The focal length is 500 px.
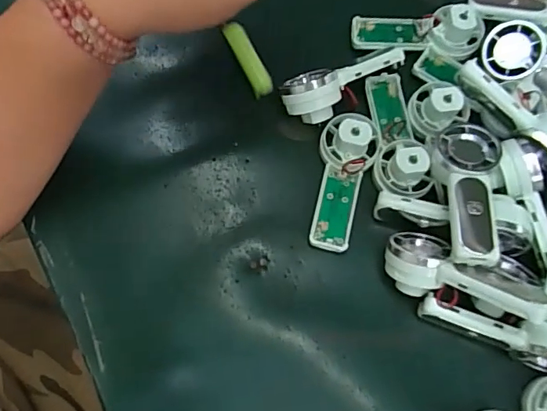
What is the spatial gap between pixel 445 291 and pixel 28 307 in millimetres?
360

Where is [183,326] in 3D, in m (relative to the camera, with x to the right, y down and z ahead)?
(-0.056, 0.075, 0.306)

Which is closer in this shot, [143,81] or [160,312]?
[160,312]

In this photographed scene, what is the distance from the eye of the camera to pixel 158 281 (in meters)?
0.313

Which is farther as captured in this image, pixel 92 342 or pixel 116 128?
pixel 116 128

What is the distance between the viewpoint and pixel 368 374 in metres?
0.303

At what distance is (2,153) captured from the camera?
277 millimetres

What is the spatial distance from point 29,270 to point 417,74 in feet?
1.253

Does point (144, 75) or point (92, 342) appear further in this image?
point (144, 75)

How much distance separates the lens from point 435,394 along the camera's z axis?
11.82 inches

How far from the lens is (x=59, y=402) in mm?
415

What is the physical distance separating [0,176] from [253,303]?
169mm

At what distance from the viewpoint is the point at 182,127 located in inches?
13.80

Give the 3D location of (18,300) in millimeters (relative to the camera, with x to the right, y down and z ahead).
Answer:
(-233, 86, 446)

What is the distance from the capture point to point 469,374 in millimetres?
305

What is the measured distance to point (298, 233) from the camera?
326mm

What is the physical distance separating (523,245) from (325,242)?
4.76 inches

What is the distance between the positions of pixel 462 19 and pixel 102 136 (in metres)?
0.264

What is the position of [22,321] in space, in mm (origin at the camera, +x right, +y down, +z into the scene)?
(-226, 105, 438)

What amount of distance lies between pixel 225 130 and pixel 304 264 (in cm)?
11.0

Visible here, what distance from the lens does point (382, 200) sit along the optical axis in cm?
31.5
